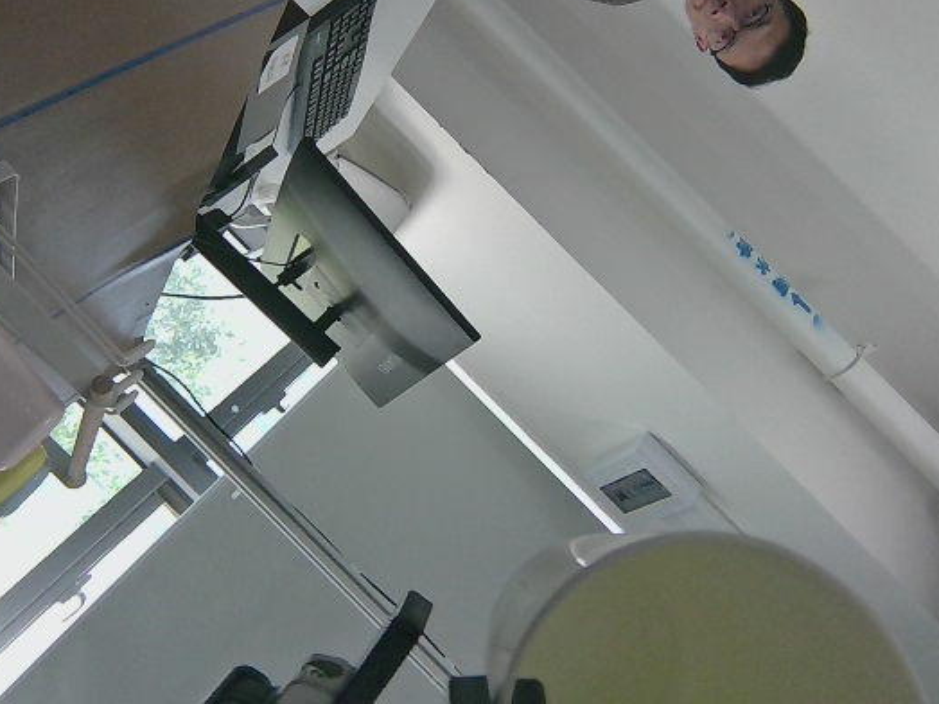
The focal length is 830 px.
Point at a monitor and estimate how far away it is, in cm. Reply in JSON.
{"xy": [340, 282], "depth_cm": 113.7}
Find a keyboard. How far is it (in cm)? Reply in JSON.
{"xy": [333, 52], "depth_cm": 120.8}
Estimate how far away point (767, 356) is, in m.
2.457
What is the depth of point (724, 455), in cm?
242.9
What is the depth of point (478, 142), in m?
2.382
